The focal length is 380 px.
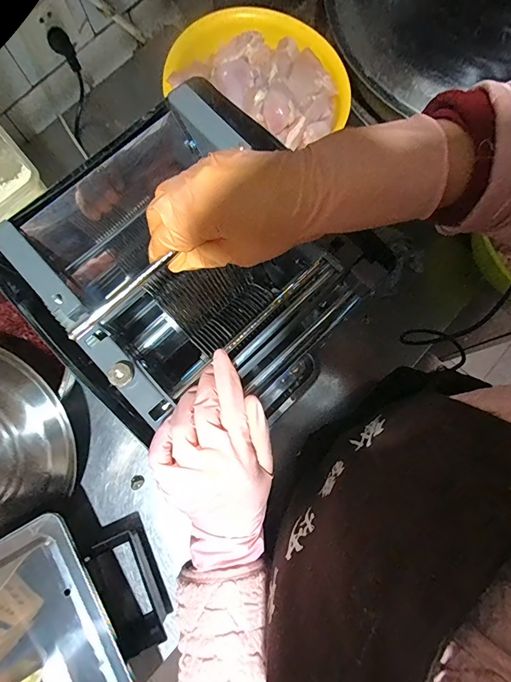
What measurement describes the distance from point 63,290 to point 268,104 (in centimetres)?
45.4

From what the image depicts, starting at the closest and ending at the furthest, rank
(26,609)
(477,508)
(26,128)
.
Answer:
(477,508) → (26,609) → (26,128)

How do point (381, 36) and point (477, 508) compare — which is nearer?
point (477, 508)

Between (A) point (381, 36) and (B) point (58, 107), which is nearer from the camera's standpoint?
(A) point (381, 36)

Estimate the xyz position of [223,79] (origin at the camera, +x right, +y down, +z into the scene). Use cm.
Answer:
(-5.2, -42.6, 61.4)

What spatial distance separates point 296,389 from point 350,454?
33.8 cm

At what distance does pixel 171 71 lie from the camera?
0.64 meters

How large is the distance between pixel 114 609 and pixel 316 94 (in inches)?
33.36

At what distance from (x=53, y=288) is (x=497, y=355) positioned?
1.64 metres

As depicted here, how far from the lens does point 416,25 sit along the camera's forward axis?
1.981ft

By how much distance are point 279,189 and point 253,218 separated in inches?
0.92

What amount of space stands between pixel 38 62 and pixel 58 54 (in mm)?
38

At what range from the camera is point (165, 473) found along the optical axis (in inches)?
11.03

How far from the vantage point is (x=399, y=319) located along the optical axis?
0.64m

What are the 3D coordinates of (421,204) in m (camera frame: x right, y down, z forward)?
(0.109, -0.089, 0.247)

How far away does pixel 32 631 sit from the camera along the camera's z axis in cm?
46.3

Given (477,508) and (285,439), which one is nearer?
(477,508)

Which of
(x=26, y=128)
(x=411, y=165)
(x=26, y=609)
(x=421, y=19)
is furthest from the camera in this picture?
(x=26, y=128)

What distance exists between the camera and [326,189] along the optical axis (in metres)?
0.23

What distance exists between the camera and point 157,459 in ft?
0.91

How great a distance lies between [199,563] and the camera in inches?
12.27

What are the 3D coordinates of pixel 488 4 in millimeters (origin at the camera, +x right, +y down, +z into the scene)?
(374, -541, 605)

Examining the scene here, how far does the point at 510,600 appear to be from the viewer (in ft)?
0.45
